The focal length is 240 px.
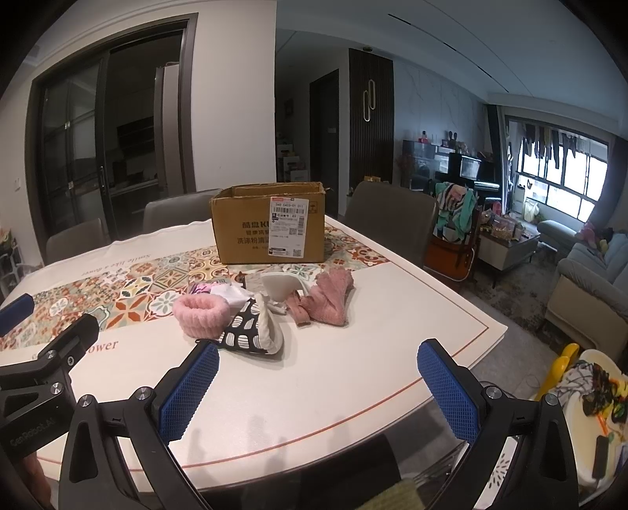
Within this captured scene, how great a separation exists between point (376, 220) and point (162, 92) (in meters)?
1.88

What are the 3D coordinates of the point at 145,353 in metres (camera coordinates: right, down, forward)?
(-0.253, 0.123, 0.276)

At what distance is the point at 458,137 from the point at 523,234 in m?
2.38

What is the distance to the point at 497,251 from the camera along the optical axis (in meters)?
1.58

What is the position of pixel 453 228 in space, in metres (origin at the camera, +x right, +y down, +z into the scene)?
(0.882, -0.269, 1.377)

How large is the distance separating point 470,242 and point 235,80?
193.5 cm

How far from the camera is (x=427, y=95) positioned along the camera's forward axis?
260.4cm

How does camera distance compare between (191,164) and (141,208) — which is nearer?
(191,164)

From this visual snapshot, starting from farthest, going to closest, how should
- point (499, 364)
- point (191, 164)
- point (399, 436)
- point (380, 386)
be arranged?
point (191, 164) > point (499, 364) > point (399, 436) > point (380, 386)

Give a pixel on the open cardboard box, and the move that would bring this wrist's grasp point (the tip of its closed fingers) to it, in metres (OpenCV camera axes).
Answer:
[269, 228], offset (-0.097, -0.121, 0.346)

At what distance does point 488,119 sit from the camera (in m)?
3.15

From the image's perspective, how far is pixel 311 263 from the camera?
0.52 meters

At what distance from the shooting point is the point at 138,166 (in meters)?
2.74

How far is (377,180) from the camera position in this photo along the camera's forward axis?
8.438 feet

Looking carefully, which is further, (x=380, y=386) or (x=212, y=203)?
(x=212, y=203)

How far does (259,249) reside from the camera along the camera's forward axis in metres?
0.50

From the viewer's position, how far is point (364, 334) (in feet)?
1.08

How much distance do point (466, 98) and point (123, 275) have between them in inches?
194.42
